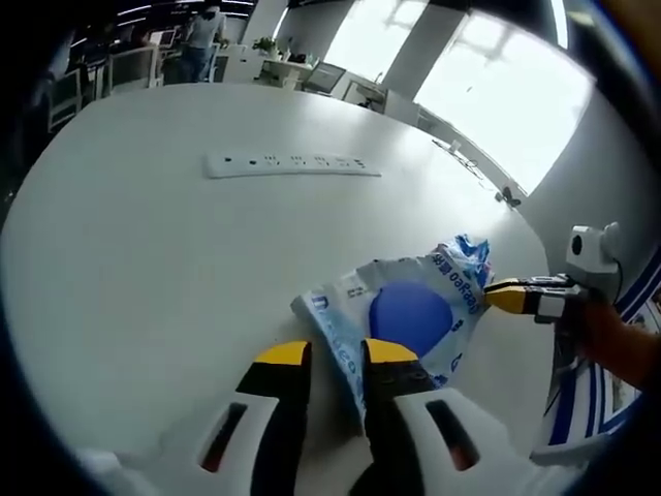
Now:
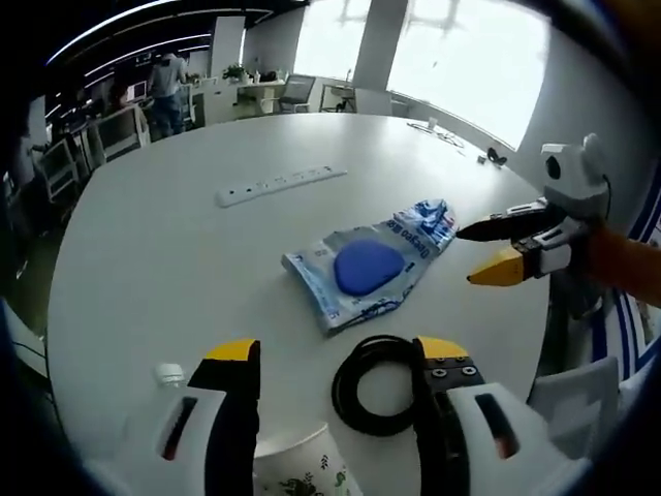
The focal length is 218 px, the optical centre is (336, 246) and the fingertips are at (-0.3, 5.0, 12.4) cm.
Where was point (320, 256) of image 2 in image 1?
[353, 298]
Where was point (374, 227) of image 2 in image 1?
[419, 261]
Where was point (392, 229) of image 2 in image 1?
[440, 268]
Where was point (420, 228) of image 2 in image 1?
[473, 275]
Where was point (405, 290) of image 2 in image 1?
[454, 361]
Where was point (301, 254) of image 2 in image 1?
[326, 294]
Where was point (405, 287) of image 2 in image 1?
[454, 356]
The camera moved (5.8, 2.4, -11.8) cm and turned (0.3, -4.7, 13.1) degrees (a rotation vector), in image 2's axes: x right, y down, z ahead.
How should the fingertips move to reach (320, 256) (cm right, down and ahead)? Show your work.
Match in image 1: (353, 298)
Lens distortion: small
With the camera's turn undone = (353, 298) rotated by (-0.3, 4.7, -13.1) degrees = (383, 293)
Parallax in x = 383 - 320 = 63 px
Pixels from centre = 383 - 336 = 47 px
Depth = (focal length × move right - pixels from centre × move ahead) / parallax = (218 × 5.8 - 47 × (-11.8)) / 63 = (1264.4 - (-554.6)) / 63 = 1819 / 63 = 28.9 cm
Right of the camera = (x - centre x) × depth / focal length = (320 - 336) × 28.9 / 218 = -2.1 cm
Down from the camera = (y - centre y) × depth / focal length = (256 - 246) × 28.9 / 218 = 1.3 cm
From the fingertips = (right, down, depth) - fingertips = (-2.1, 1.3, 28.9) - (-0.3, 5.0, 12.4) = (-1.8, -3.7, 16.5) cm
Between the fingers? no
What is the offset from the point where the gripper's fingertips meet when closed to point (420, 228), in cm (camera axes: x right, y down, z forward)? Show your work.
Match in image 1: (473, 275)
Lens distortion: too large to triangulate
Estimated depth ≈ 34.0 cm
Right of the camera ≈ 13.8 cm
Down from the camera ≈ -2.8 cm
From the fingertips = (right, down, depth) - fingertips = (13.8, -2.8, 34.0) - (-0.3, 5.0, 12.4) = (14.1, -7.8, 21.6) cm
Between the fingers? no
